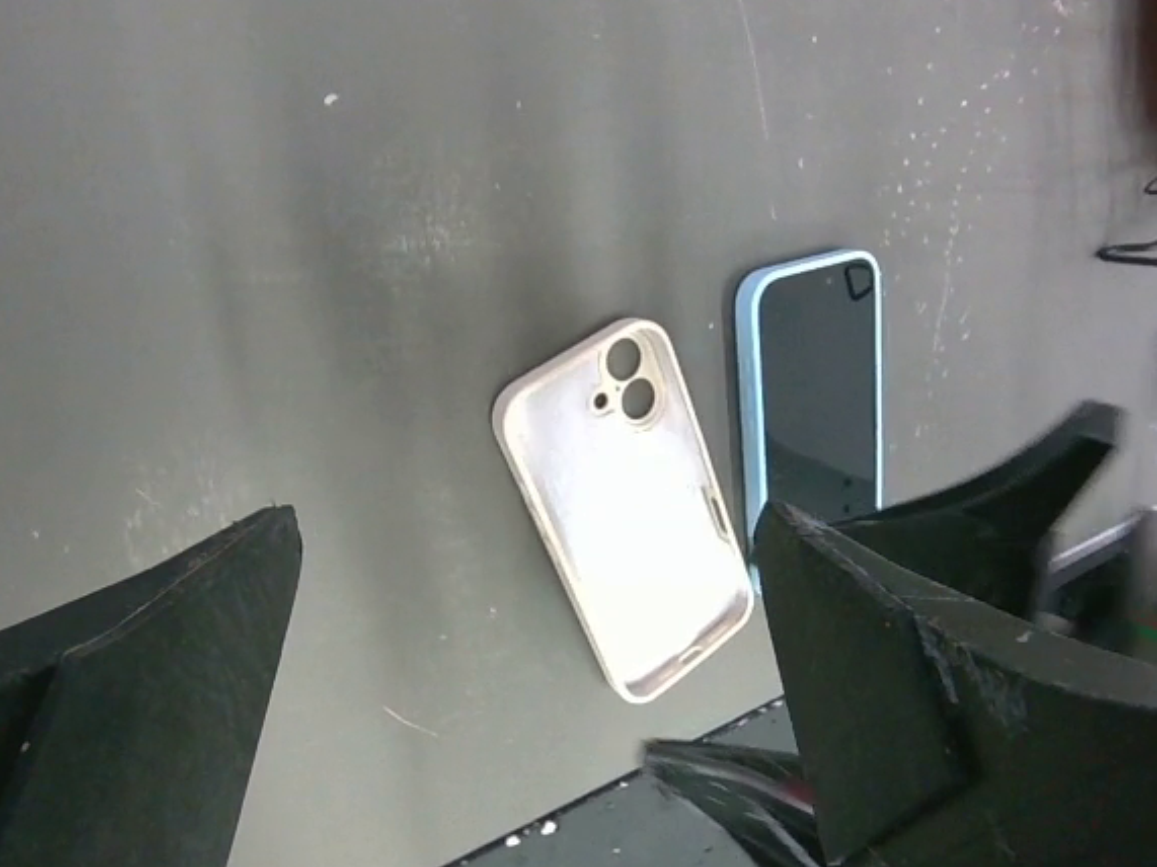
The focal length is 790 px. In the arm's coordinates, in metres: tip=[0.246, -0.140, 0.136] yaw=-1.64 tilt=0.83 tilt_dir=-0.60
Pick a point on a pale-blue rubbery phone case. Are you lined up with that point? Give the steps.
Pale-blue rubbery phone case: pixel (754, 286)
Spot straight below the gripper: (345, 426)
Gap right in the picture ~ 0.163 m
Gap up in the picture ~ 0.043 m
Picture right, in the arm's axes = (cos(yaw), sin(yaw)) = (cos(-1.64), sin(-1.64)) = (-0.069, -0.998)
Picture up, in the arm's axes = (-sin(yaw), cos(yaw)) = (0.998, -0.069)
Move = gap right * picture right + gap up * picture up = 0.163 * (-0.069, -0.998) + 0.043 * (0.998, -0.069) = (0.032, -0.166) m
Goal = tip + move = (0.246, -0.140) + (0.032, -0.166) = (0.278, -0.306) m
Distance to move = sqrt(0.032**2 + (-0.166)**2) = 0.169 m
Lined up (within 0.02 m)? 0.169 >= 0.02, so no
